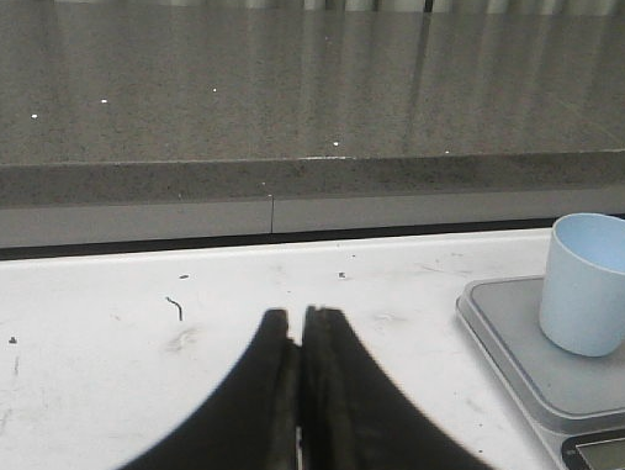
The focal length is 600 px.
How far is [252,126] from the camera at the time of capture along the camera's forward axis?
618 millimetres

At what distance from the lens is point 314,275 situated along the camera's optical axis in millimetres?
567

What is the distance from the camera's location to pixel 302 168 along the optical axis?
56.7cm

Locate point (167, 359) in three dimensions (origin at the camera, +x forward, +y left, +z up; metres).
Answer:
(0.462, 0.110, -0.094)

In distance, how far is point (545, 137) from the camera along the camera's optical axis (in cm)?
64.2

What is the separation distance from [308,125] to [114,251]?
0.767 feet

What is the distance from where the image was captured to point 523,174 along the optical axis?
61.9 cm

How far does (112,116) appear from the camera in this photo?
61.5cm

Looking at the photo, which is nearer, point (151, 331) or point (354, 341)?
point (354, 341)

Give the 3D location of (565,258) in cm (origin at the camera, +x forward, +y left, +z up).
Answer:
(40.4, -16.7, -1.5)

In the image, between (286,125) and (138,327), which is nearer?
(138,327)

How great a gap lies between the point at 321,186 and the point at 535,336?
0.24m

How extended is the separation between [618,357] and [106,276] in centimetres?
41.9

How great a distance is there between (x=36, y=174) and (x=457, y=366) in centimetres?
38.4

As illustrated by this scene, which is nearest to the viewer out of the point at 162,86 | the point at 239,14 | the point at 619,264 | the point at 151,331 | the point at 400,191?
the point at 619,264

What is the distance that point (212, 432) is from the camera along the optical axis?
2.97 inches

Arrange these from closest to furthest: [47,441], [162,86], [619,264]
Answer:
[47,441]
[619,264]
[162,86]

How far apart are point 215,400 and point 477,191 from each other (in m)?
0.58

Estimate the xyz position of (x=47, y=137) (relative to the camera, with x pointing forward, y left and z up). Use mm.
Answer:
(562, 247, 91)

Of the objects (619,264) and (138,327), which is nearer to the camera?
(619,264)

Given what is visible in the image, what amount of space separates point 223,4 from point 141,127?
2.012ft

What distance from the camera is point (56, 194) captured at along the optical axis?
53.3cm

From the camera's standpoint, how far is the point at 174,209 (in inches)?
22.37
